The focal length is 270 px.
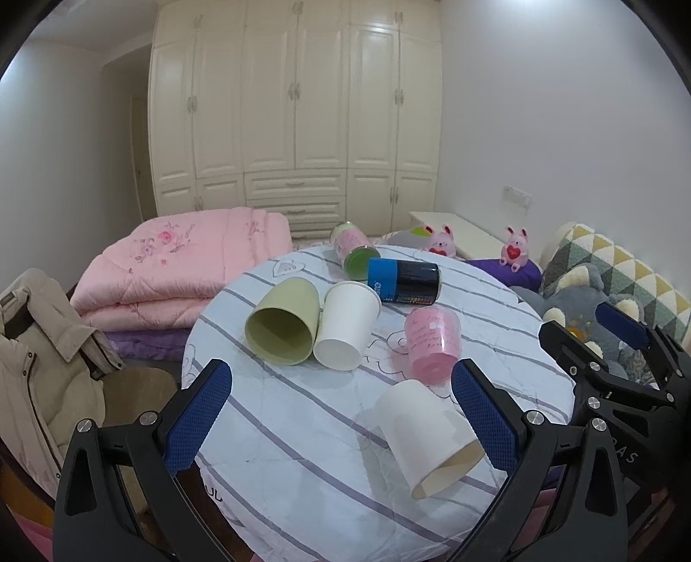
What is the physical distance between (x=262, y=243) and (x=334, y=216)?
1042 millimetres

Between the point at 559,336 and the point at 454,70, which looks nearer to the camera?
the point at 559,336

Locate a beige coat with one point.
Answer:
(48,355)

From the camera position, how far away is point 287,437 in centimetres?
20.6

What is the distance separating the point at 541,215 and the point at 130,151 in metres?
4.197

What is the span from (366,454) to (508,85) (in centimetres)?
179.4

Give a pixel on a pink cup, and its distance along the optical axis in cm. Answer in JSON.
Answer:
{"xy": [432, 344], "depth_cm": 24.9}

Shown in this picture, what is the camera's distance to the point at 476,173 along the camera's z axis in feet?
4.992

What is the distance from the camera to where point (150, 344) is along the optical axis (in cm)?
80.3

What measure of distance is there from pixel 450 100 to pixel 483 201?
35.83 inches

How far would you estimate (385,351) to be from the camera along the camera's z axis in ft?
1.018

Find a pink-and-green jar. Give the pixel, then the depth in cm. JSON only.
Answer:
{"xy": [352, 247], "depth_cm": 43.7}

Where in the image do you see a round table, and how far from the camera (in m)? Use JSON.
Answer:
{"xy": [302, 454], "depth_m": 0.191}

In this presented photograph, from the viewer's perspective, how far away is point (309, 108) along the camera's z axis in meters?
1.627

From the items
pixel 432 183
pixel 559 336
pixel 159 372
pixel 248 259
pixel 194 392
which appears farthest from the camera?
pixel 432 183

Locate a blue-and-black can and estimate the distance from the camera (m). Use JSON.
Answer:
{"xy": [404, 281], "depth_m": 0.372}

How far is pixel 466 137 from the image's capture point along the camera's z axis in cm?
153.7

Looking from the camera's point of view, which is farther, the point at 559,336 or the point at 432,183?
the point at 432,183

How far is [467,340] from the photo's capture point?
32.5 cm

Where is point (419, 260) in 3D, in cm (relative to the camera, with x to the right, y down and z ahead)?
(16.5, -5.0, 53.4)

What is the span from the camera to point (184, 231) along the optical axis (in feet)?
3.677

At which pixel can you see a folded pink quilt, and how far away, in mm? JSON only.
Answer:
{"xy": [182, 268], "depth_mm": 803}

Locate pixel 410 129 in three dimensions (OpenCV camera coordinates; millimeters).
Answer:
(567, -1232, 1807)
